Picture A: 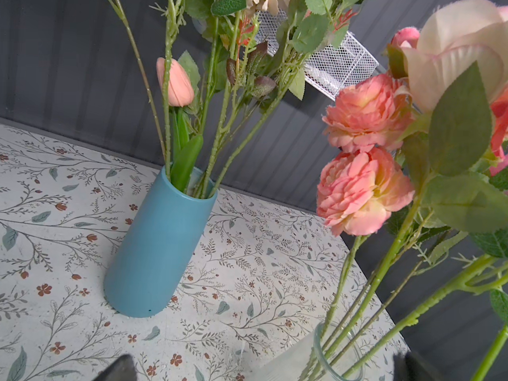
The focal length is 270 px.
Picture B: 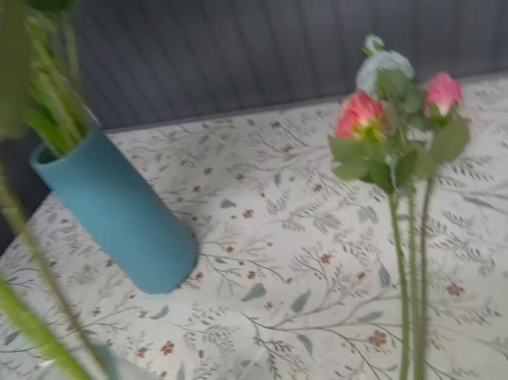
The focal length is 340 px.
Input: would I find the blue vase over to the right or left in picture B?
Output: left
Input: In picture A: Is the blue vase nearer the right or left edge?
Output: left
